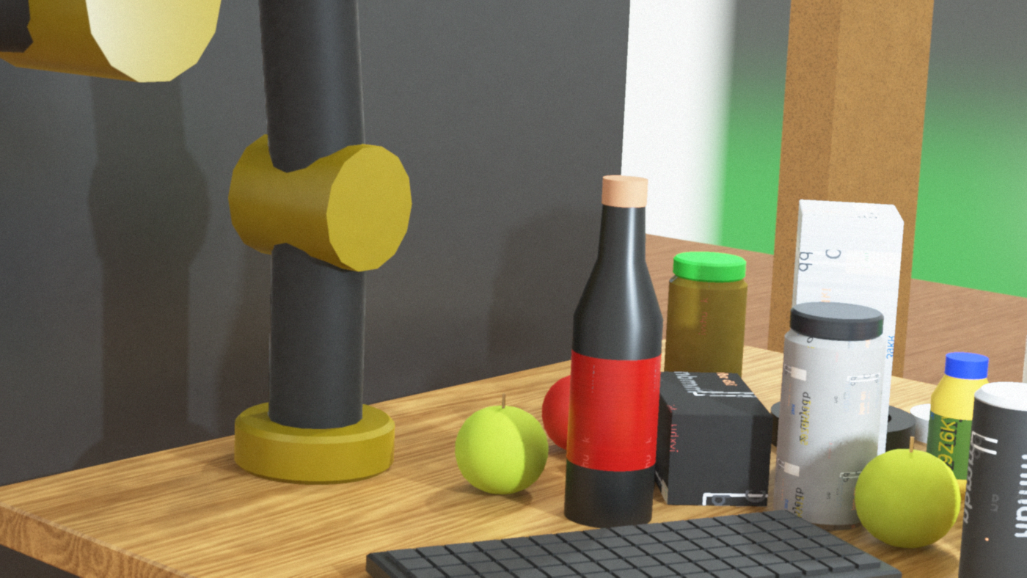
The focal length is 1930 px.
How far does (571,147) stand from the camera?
189.3 cm

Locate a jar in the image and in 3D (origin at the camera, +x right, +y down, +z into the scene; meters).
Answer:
[828, 410], at (0.209, 0.080, 1.277)

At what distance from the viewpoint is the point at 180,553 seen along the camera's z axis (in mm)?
1196

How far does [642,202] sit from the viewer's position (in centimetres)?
126.0

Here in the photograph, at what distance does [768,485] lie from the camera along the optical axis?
1342 mm

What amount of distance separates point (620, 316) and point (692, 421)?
11.6 cm

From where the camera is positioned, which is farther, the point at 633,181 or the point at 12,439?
the point at 12,439

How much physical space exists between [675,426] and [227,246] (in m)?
0.444

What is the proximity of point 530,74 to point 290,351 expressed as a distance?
1.832 ft

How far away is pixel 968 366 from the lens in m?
1.372

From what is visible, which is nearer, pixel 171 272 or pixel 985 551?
pixel 985 551

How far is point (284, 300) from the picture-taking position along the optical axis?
1354 mm

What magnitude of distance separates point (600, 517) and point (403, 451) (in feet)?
0.719

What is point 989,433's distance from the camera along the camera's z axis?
3.690 ft

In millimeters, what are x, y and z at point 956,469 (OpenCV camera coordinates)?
(317, 129, 1379)

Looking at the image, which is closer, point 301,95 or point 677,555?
point 677,555

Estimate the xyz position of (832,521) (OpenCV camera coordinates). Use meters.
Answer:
(0.214, 0.156, 1.291)

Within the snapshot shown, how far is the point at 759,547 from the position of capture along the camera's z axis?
3.943 ft
